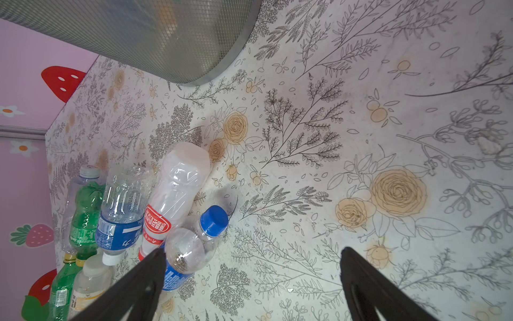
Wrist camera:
To centre the green soda bottle at [89, 194] in view, should the wrist camera pan left or right? -> Left.
If the gripper was sweeping rightward in the camera view to line up with the blue-capped bottle at [191, 241] and stopped now, which describes its error, overshot or stopped short? -> Overshot.
From the camera's viewpoint, should the green soda bottle at [89, 194] be moved left or right to close the sideways gap to the blue-capped bottle at [191, 241]? -> Right.
With one ping from a sonar on the camera, would it pick up the echo off the green soda bottle at [89, 194] after the one off the blue-capped bottle at [191, 241]? -> Yes.
